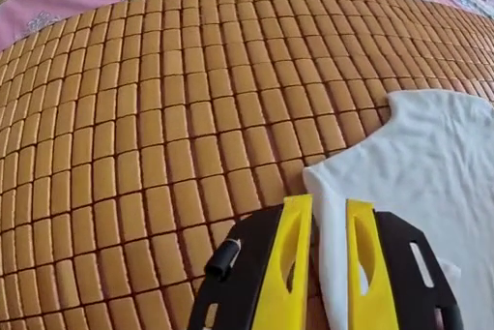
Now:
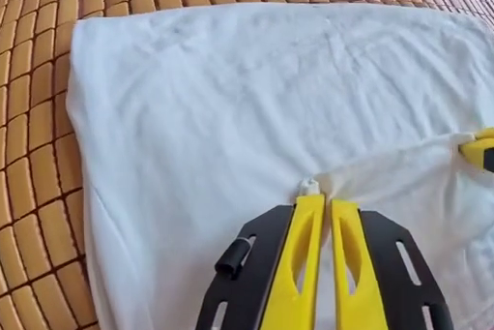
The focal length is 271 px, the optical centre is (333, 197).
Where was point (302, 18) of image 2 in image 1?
out of view
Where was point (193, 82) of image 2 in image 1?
out of view
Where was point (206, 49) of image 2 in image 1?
out of view
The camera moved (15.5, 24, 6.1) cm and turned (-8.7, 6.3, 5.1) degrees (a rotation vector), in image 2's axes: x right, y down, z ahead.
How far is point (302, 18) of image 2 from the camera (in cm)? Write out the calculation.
Match in image 1: out of view, so can't triangulate
Depth by eye ≈ 20.2 cm
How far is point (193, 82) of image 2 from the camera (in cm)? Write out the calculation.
Match in image 1: out of view, so can't triangulate
Depth by eye ≈ 15.9 cm
